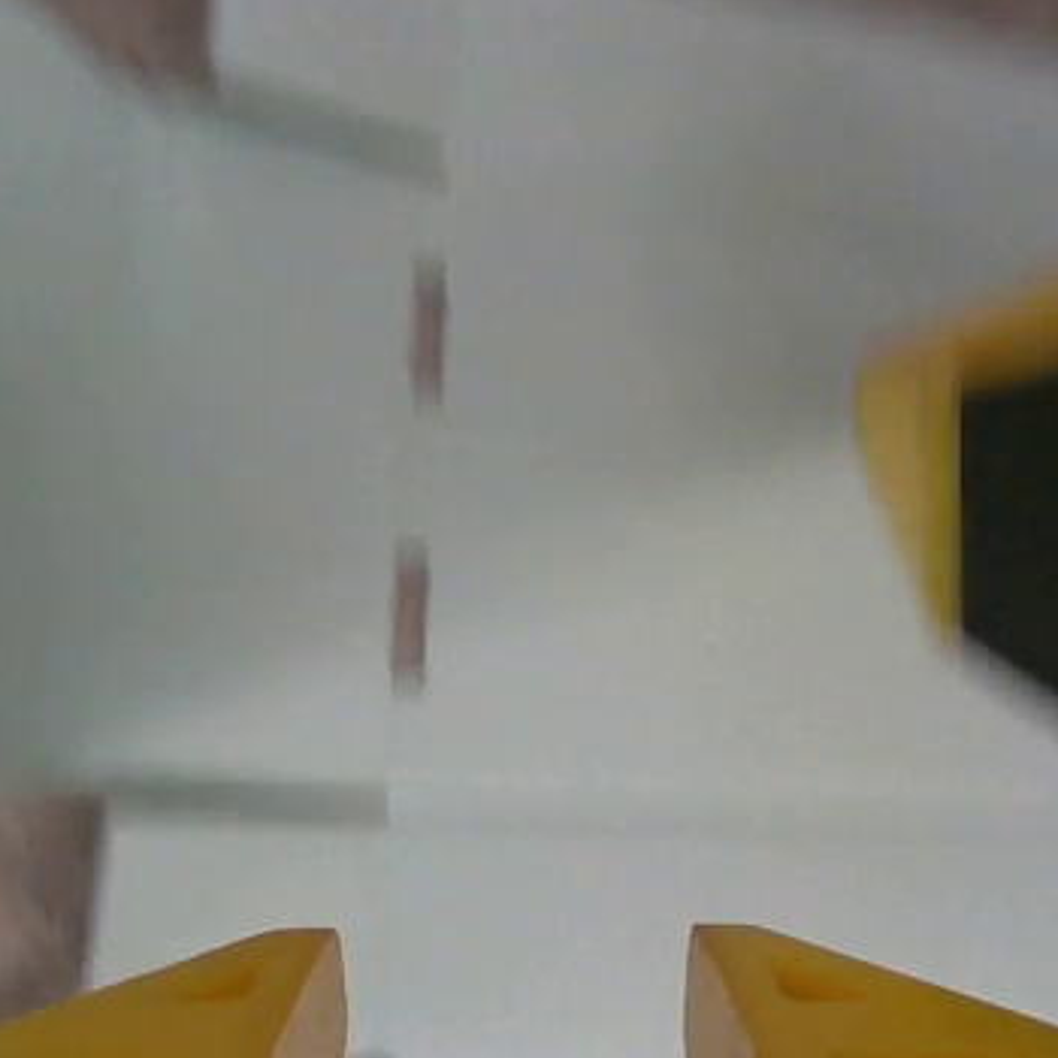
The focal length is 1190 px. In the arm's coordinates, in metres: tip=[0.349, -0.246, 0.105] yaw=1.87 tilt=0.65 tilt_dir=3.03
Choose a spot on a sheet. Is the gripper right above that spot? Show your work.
Sheet: at (723, 645)
Where the gripper would land: (337, 868)
Gap right in the picture ≈ 0.064 m
Gap up in the picture ≈ 0.035 m
Picture right, in the arm's axes = (cos(yaw), sin(yaw)) = (cos(1.87), sin(1.87)) = (-0.295, 0.956)
Picture up, in the arm's axes = (-sin(yaw), cos(yaw)) = (-0.956, -0.295)
Move = gap right · picture right + gap up · picture up = 0.064 · (-0.295, 0.956) + 0.035 · (-0.956, -0.295) = (-0.052, 0.051) m
Target = tip + move = (0.349, -0.246) + (-0.052, 0.051) = (0.297, -0.195) m
Length of the move = √((-0.052)² + 0.051²) = 0.073 m
Lined up (within 0.02 m)? 0.073 ≥ 0.02, so no
